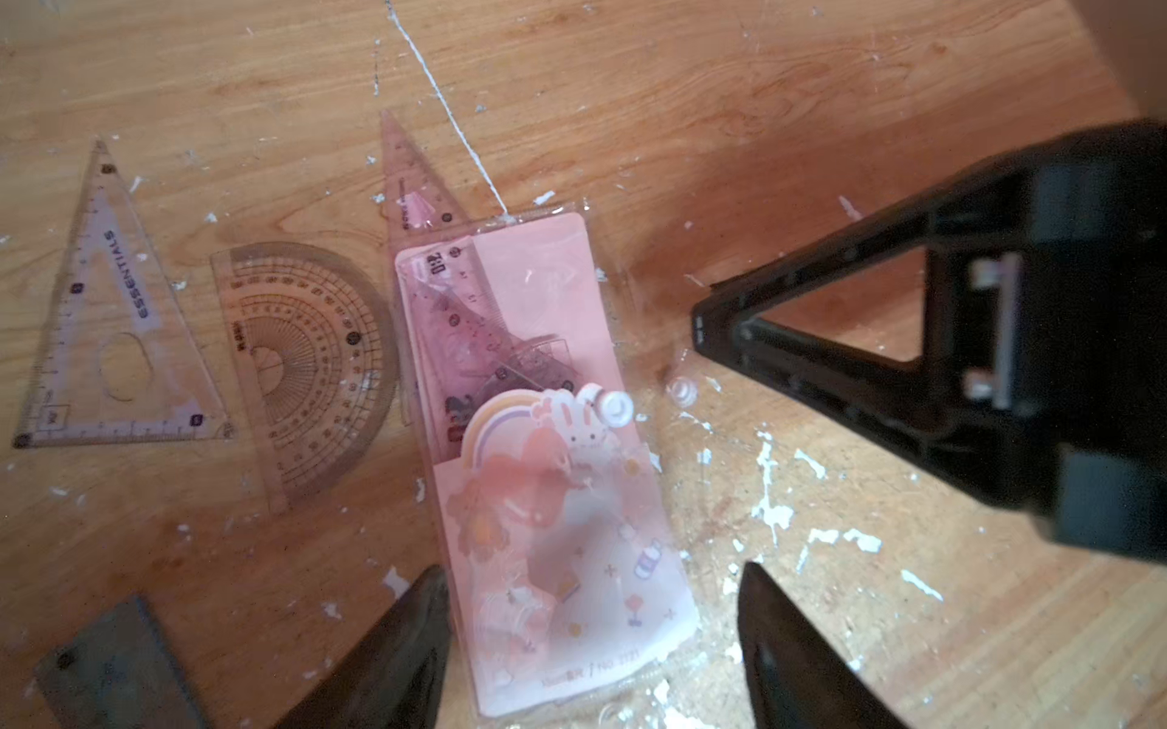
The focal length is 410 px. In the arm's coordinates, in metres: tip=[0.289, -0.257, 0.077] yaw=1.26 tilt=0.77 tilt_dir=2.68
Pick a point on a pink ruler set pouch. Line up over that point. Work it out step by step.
Pink ruler set pouch: at (573, 596)
Going straight down, the gripper lands at: (570, 548)
Offset right in the picture ≈ 0.001 m
Offset up in the picture ≈ -0.014 m
Picture right, in the arm's axes = (cos(yaw), sin(yaw)) = (cos(1.26), sin(1.26)) = (0.306, 0.952)
Picture up, in the arm's axes = (-sin(yaw), cos(yaw)) = (-0.952, 0.306)
Move = offset right * picture right + offset up * picture up = 0.001 * (0.306, 0.952) + (-0.014) * (-0.952, 0.306) = (0.014, -0.003) m
New position = tip + move = (0.289, -0.257) + (0.014, -0.003) = (0.303, -0.260) m
Length of the move = sqrt(0.014^2 + (-0.003)^2) = 0.014 m
Already lined up (within 0.02 m)? 0.014 < 0.02, so yes
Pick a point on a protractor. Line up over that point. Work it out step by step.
Protractor: at (306, 312)
Going straight down, the gripper lands at: (570, 548)
Offset right in the picture ≈ -0.105 m
Offset up in the picture ≈ 0.083 m
Picture right, in the arm's axes = (cos(yaw), sin(yaw)) = (cos(1.26), sin(1.26)) = (0.306, 0.952)
Picture up, in the arm's axes = (-sin(yaw), cos(yaw)) = (-0.952, 0.306)
Move = offset right * picture right + offset up * picture up = -0.105 * (0.306, 0.952) + 0.083 * (-0.952, 0.306) = (-0.111, -0.075) m
New position = tip + move = (0.289, -0.257) + (-0.111, -0.075) = (0.178, -0.332) m
Length of the move = sqrt((-0.111)^2 + (-0.075)^2) = 0.134 m
Already lined up (within 0.02 m)? 0.134 >= 0.02, so no
